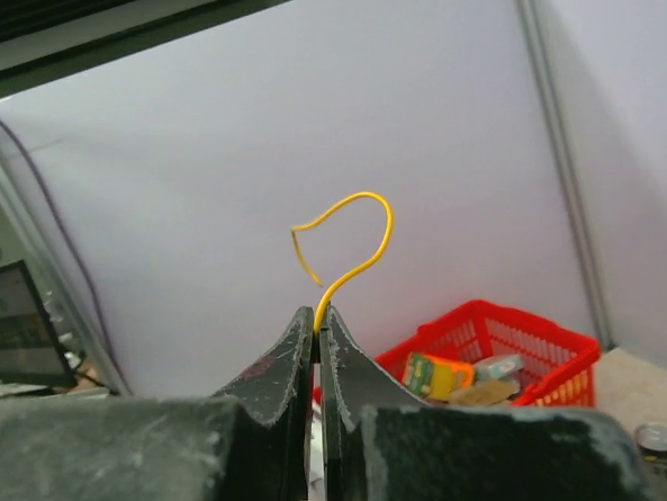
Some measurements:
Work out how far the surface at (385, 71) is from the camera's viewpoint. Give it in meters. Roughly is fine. 0.83 m or so.
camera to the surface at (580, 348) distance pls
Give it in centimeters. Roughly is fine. The surface at (580, 348) sits about 71 cm away.
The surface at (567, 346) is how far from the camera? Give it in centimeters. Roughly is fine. Its depth is about 74 cm.
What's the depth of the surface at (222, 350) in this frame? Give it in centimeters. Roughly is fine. Estimated at 86 cm.
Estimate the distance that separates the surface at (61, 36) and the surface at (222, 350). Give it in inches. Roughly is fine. The distance is about 88 in.
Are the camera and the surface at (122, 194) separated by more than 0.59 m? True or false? True.
